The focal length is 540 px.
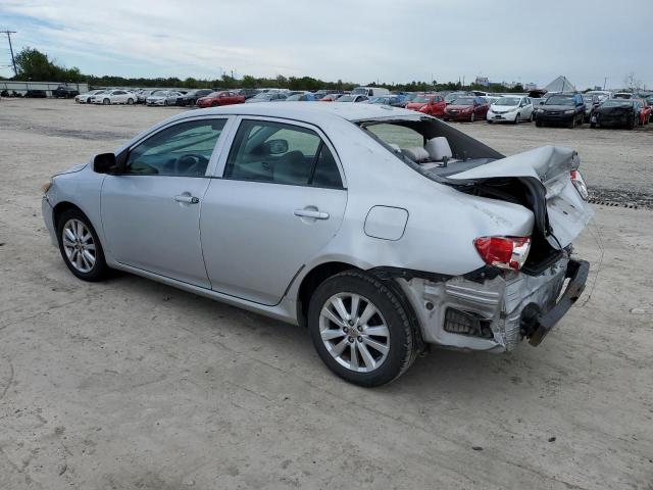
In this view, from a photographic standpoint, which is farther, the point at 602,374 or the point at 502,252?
the point at 602,374

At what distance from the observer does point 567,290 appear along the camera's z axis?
346 cm

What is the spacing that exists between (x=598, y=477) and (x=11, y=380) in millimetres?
3350

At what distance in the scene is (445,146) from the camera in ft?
13.6

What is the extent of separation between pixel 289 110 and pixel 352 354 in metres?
1.67

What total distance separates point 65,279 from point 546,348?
13.7 feet

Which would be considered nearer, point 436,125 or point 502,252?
point 502,252

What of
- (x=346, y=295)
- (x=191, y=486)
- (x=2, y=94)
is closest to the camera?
(x=191, y=486)

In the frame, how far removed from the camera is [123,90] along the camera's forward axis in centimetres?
5103

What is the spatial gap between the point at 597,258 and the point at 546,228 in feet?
10.6

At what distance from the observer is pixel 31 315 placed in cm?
428

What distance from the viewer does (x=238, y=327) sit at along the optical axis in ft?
13.6

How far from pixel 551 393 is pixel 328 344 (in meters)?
1.39

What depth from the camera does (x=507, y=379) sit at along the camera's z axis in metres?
3.49

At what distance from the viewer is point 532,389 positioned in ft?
11.0

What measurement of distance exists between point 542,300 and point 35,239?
18.5 feet

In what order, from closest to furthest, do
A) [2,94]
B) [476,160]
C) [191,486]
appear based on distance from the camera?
1. [191,486]
2. [476,160]
3. [2,94]

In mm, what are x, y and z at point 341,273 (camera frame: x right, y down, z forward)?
(88, 166, 3219)

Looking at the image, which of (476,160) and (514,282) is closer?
(514,282)

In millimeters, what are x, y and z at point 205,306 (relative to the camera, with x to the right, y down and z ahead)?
(-1002, 512, 4508)

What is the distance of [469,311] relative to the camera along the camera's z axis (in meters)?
2.86

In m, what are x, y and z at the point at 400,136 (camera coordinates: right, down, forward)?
(0.54, -0.79, 3.95)

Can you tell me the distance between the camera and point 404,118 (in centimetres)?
404
